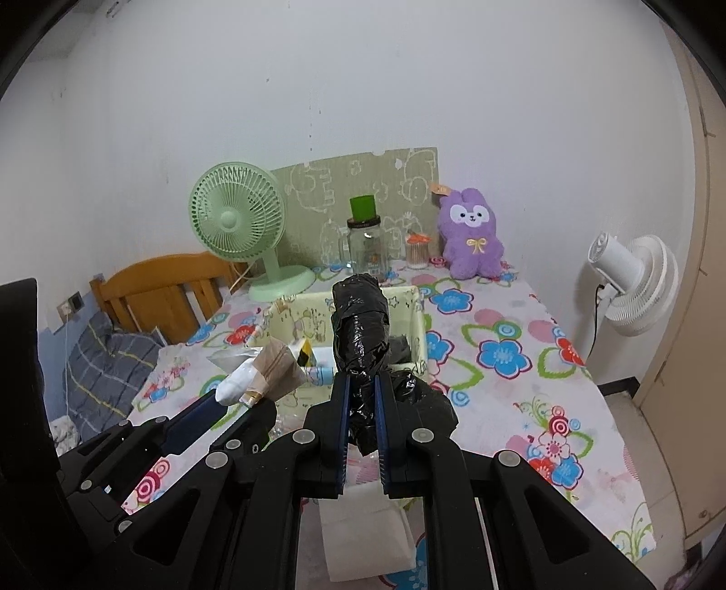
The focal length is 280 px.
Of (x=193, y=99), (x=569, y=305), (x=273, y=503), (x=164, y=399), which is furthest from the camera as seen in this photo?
(x=569, y=305)

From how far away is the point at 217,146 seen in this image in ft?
1.977

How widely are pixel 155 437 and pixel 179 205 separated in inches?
33.61

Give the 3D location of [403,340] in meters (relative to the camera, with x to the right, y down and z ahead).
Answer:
(0.051, 0.035, 0.332)

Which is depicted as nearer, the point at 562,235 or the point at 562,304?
the point at 562,235

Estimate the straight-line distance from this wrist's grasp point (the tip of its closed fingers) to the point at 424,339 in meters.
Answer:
0.143

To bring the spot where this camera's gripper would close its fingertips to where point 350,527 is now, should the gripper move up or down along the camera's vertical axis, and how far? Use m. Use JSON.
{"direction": "down", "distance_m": 0.140}

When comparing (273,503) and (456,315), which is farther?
(456,315)

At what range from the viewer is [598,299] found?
535 millimetres

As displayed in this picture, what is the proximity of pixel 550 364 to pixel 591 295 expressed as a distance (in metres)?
0.623

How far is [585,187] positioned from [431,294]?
0.575 metres

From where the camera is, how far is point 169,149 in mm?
602

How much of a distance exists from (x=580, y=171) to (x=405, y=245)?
0.554 metres

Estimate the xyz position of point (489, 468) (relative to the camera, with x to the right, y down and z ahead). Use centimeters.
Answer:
(3.8, 4.7, 6.7)

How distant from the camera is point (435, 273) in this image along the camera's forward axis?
609 mm

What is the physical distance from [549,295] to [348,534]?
824 millimetres

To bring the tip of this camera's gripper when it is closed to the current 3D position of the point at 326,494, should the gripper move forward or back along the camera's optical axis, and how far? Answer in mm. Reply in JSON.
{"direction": "back", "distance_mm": 63}

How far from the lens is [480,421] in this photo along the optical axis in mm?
272

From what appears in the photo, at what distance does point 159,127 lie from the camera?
0.558 meters

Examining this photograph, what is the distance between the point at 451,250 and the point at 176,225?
825 mm

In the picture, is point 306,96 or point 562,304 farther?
point 562,304

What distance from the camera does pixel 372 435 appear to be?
0.110m

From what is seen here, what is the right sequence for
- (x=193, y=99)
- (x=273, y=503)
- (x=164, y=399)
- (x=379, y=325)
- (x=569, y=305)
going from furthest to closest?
(x=569, y=305) → (x=193, y=99) → (x=164, y=399) → (x=379, y=325) → (x=273, y=503)

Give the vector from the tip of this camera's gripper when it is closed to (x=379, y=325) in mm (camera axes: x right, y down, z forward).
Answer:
(8, -30, 5)

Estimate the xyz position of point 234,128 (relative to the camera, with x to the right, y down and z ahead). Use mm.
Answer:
(-338, -489, 574)

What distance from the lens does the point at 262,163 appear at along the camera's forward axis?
626 millimetres

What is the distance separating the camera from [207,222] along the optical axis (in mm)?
487
